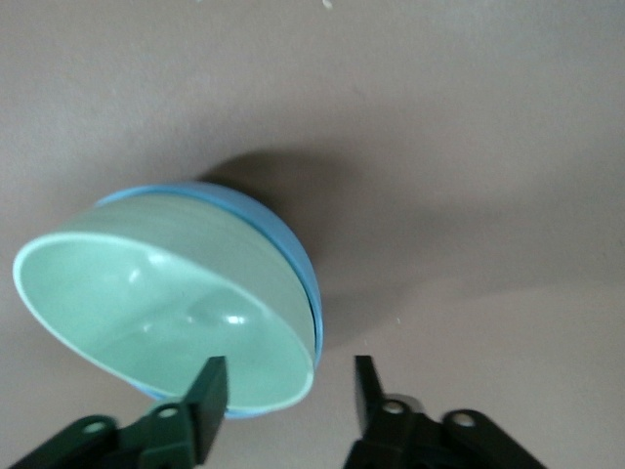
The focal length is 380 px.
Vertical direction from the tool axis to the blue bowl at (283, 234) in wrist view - up
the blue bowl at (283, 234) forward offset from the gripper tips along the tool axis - 1.4 centimetres
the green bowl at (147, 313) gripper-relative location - left: 8.7 centimetres, then up: 0.8 centimetres, then forward: 5.9 centimetres
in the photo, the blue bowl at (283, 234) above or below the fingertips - above
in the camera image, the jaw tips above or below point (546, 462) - above
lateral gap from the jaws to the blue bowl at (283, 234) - left: 0.3 centimetres
